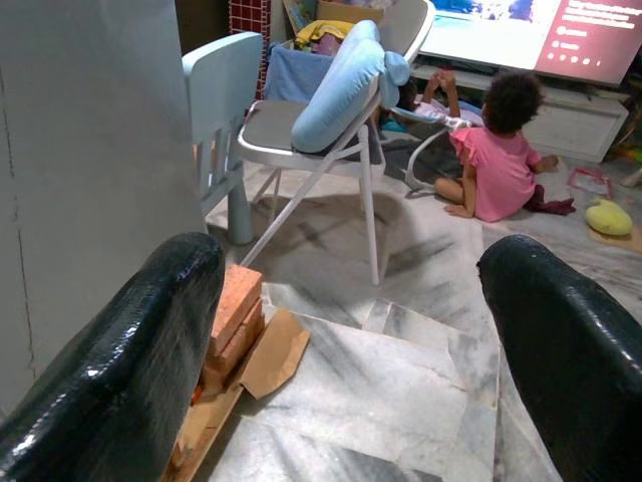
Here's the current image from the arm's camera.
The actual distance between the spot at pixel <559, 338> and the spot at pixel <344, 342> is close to 100.8 centimetres.
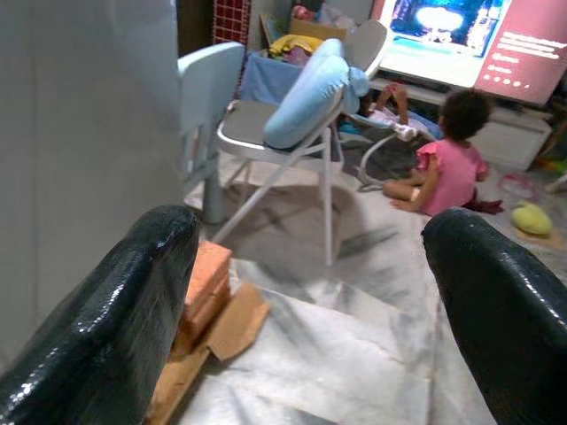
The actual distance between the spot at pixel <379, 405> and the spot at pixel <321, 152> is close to 67.2 centimetres.
